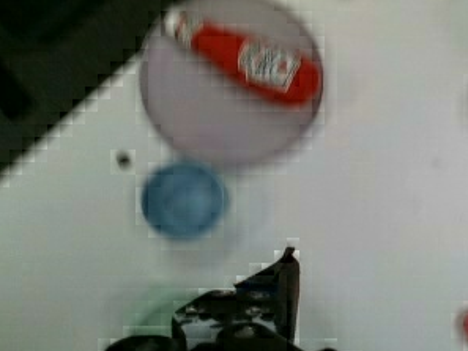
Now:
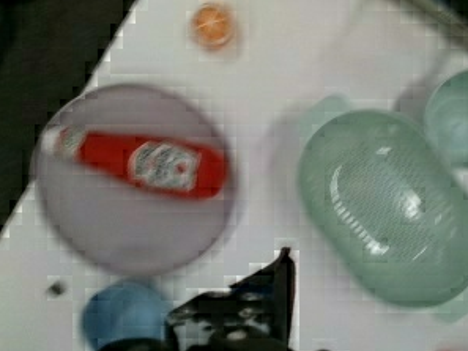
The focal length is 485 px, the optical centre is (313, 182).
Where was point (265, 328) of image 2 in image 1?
on the gripper
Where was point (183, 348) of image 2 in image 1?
on the gripper
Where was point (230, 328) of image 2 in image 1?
on the gripper
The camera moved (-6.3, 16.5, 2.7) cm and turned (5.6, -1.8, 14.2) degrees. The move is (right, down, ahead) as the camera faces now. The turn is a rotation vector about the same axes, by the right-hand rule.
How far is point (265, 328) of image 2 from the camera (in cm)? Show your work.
Same point in image 1: it moves with the camera, so can't triangulate
Estimated depth ~ 10.7 cm
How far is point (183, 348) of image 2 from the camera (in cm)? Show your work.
Same point in image 1: it moves with the camera, so can't triangulate
Estimated depth ~ 10.1 cm
